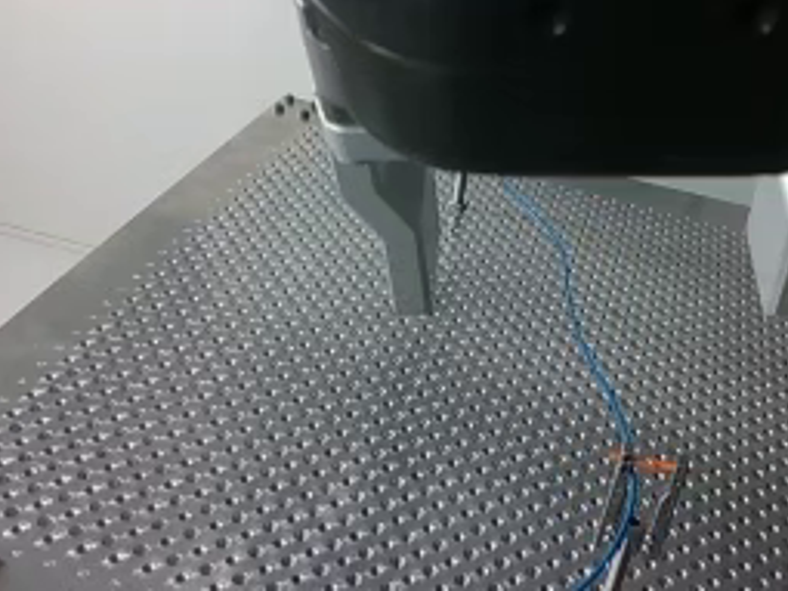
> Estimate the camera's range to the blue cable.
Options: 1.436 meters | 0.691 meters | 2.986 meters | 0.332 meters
0.691 meters
